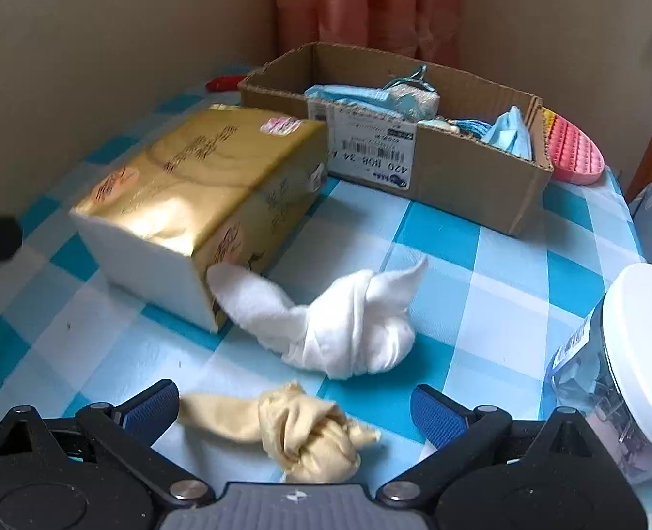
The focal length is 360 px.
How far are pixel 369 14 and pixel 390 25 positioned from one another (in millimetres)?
39

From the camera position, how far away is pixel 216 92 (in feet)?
1.368

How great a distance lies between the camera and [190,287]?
153mm

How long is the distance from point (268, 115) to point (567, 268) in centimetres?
23.5

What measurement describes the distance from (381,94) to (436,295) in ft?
0.542

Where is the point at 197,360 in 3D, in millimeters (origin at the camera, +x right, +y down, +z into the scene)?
(-64, 47, 168)

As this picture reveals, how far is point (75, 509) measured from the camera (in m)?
0.037

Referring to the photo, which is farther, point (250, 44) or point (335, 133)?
point (250, 44)

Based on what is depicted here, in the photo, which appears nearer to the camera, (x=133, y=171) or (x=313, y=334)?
(x=313, y=334)

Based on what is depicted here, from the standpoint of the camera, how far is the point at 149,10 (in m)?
0.316

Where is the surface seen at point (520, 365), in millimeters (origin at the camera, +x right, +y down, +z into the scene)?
(108, 51, 171)

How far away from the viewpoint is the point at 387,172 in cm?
25.1

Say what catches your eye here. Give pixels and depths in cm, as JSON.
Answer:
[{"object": "checked tablecloth", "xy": [478, 270], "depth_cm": 21.7}]

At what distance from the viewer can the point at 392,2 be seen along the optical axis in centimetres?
47.6

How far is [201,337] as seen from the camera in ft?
0.583

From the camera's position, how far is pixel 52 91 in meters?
0.251

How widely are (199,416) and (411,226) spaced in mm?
177
